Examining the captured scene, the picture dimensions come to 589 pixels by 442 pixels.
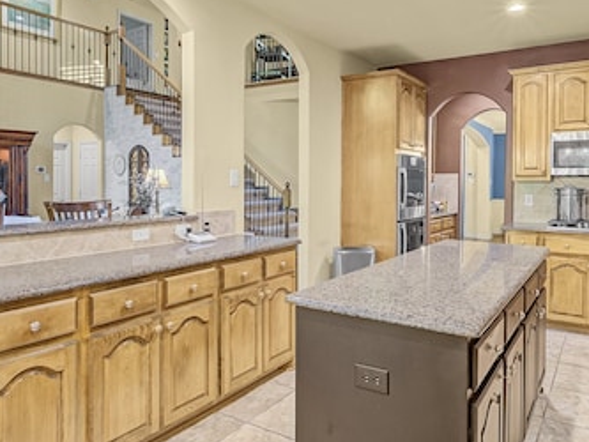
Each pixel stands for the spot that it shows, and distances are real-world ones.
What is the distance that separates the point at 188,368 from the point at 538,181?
3903 millimetres

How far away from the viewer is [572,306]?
417 centimetres

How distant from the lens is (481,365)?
1.57 metres

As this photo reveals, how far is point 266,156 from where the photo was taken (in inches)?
372

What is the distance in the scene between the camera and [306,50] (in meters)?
4.59

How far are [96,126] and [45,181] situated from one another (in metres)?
1.22

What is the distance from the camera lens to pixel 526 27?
13.8 feet

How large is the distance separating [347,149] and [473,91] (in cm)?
157

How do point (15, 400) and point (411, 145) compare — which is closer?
point (15, 400)

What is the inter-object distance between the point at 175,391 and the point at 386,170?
126 inches

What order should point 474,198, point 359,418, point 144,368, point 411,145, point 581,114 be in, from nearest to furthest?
point 359,418, point 144,368, point 581,114, point 411,145, point 474,198

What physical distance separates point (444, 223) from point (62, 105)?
6.30 metres

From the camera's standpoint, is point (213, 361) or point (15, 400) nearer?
point (15, 400)

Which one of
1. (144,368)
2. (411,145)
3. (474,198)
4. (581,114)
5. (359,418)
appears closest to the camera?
(359,418)

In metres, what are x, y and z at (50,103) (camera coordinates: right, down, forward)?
(-3.90, -1.91, 7.73)

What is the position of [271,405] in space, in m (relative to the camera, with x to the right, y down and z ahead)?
(-0.13, 1.09, 2.97)

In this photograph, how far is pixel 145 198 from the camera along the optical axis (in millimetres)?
3623

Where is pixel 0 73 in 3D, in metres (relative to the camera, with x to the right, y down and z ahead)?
(-4.33, -2.21, 7.11)

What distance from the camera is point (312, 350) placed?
177 cm

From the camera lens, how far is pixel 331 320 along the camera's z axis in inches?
67.5

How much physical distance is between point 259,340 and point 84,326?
1256mm

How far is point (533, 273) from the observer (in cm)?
231

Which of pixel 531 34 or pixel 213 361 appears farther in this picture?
pixel 531 34
